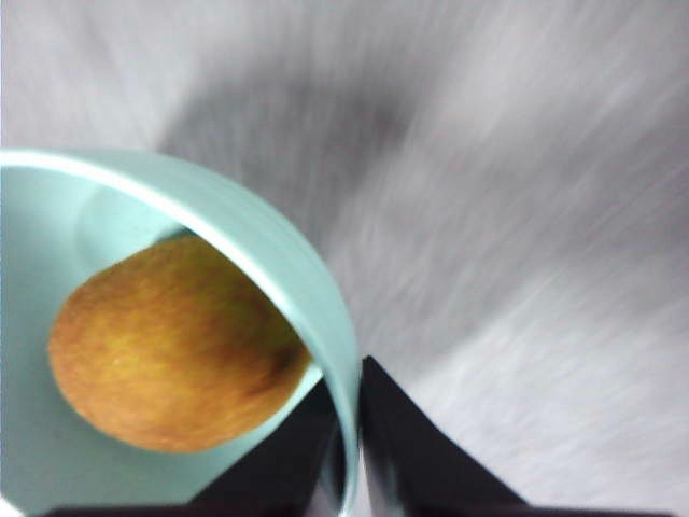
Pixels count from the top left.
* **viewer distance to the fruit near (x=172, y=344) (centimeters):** 10.8
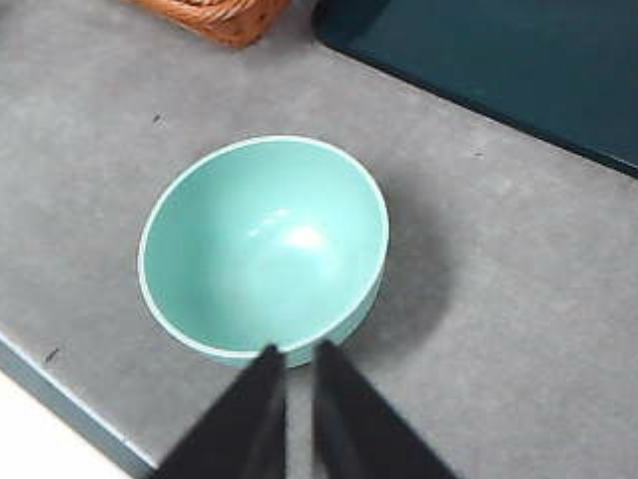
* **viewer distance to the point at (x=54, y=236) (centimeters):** 51.0
